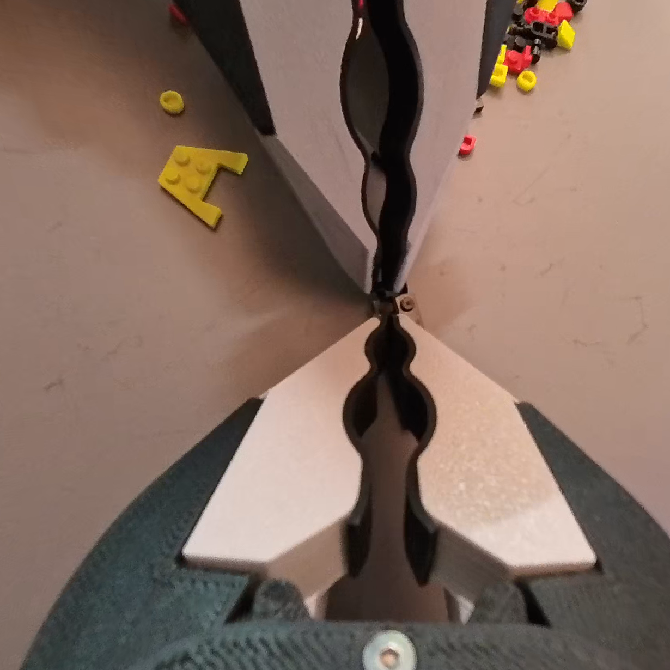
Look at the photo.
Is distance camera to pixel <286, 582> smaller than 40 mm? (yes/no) No.
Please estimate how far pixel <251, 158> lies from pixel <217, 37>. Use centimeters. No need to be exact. 8 cm.
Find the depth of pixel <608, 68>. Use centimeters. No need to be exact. 19 cm.
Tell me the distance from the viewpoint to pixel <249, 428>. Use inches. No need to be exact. 4 in.
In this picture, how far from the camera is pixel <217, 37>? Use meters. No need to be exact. 0.10 m.
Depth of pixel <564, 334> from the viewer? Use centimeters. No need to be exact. 16 cm.
